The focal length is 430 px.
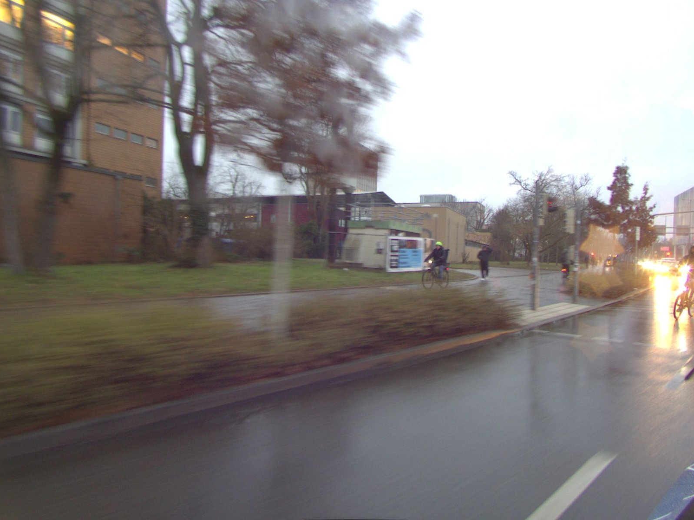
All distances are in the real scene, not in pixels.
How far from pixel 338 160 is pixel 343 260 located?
17.2 m

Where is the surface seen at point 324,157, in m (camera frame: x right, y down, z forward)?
(-0.32, -1.46, 6.37)

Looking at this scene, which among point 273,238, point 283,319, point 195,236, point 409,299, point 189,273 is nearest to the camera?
point 283,319

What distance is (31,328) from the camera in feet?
13.4

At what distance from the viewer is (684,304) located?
11.1 metres

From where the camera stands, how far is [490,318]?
8.71m

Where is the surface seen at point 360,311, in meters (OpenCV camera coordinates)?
(0.22, 0.80, 6.96)

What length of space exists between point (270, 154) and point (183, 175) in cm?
1283

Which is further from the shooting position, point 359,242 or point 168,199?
point 168,199

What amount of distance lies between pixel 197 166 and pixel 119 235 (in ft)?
32.8

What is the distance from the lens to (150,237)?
919 inches

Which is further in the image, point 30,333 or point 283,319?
point 283,319

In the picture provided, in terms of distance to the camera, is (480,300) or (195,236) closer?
(480,300)

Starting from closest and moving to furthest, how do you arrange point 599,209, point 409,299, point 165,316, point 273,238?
point 165,316, point 409,299, point 599,209, point 273,238

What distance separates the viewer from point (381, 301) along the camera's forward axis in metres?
7.39

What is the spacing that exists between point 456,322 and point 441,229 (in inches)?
1479

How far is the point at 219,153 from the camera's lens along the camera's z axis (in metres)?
5.86

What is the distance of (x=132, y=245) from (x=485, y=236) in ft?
216

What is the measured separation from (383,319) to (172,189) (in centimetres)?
1812

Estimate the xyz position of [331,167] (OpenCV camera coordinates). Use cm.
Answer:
(-22, -124, 600)

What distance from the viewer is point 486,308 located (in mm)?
8368

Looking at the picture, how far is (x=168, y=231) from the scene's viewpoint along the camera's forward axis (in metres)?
25.1

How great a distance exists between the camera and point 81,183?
22135 mm
